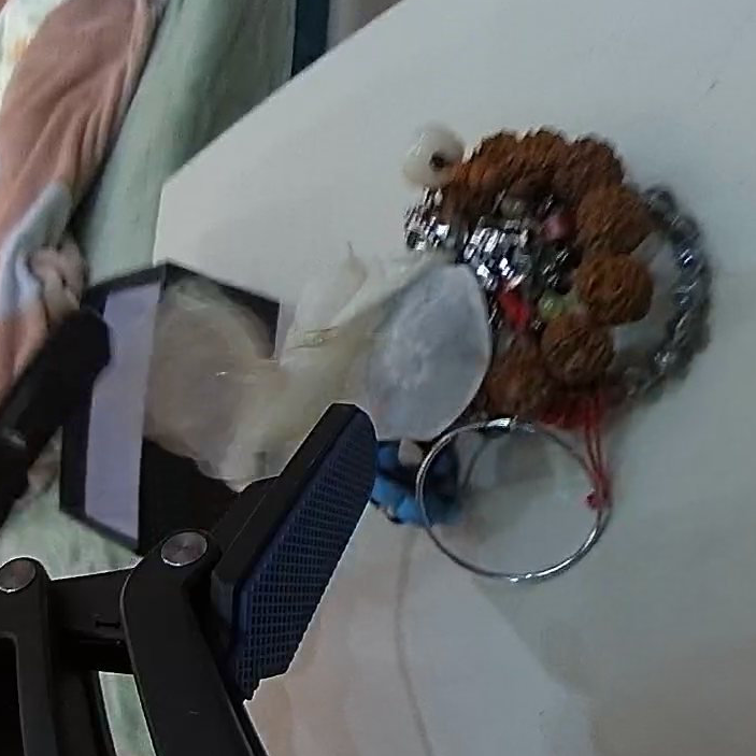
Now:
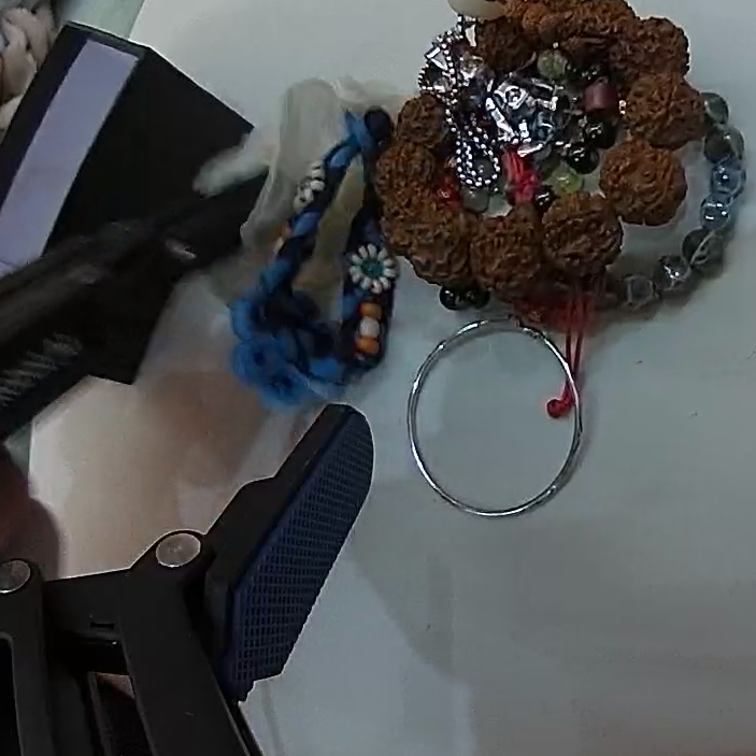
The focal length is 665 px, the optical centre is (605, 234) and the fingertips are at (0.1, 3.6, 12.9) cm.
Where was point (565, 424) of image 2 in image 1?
[601, 510]
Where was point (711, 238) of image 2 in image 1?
[687, 319]
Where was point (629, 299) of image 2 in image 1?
[632, 389]
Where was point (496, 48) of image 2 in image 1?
[462, 204]
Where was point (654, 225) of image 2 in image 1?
[637, 320]
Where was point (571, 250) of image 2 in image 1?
[571, 366]
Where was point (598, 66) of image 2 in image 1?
[550, 196]
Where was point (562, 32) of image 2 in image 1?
[507, 179]
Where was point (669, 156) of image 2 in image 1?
[628, 260]
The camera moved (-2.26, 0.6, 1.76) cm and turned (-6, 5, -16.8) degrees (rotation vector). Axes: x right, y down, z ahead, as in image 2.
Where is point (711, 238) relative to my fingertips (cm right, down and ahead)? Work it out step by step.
In image 1: (687, 319)
Lens distortion: small
With the camera's turn undone = (687, 319) rotated by (6, -5, 16.8) degrees = (611, 261)
Shift in x = 611 − 711 = -100 px
Pixels from centre = 611 − 605 = 6 px
Depth = (focal length × move right − pixels from centre × move ahead) ÷ shift = (665 × (-2.26) − 6 × 1.76) ÷ (-100) = (-1502.9 − 10.56) ÷ (-100) = -1513.46 ÷ (-100) = 15.1 cm
Right of the camera = (x − centre x) × depth ÷ focal length = (711 − 605) × 15.1 ÷ 665 = 2.4 cm
Down from the camera = (y − centre y) × depth ÷ focal length = (238 − 234) × 15.1 ÷ 665 = 0.1 cm
From the fingertips = (right, down, depth) − fingertips = (2.4, 0.1, 15.1) − (0.1, 3.6, 12.9) = (2.3, -3.5, 2.2) cm
Would the fingertips close on that exact spot? no
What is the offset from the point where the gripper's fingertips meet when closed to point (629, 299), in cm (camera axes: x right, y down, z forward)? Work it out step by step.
In image 1: (632, 389)
Lens distortion: small
With the camera's turn undone = (632, 389) rotated by (6, -5, 16.8) degrees = (540, 311)
Shift in x = 540 − 629 = -89 px
Pixels from centre = 540 − 605 = -65 px
Depth = (focal length × move right − pixels from centre × move ahead) ÷ shift = (665 × (-2.26) − (-65) × 1.76) ÷ (-89) = (-1502.9 − (-114.4)) ÷ (-89) = -1388.5 ÷ (-89) = 15.6 cm
Right of the camera = (x − centre x) × depth ÷ focal length = (629 − 605) × 15.6 ÷ 665 = 0.6 cm
Down from the camera = (y − centre y) × depth ÷ focal length = (299 − 234) × 15.6 ÷ 665 = 1.5 cm
From the fingertips = (right, down, depth) − fingertips = (0.6, 1.5, 15.6) − (0.1, 3.6, 12.9) = (0.5, -2.1, 2.7) cm
Would the fingertips close on that exact spot? no
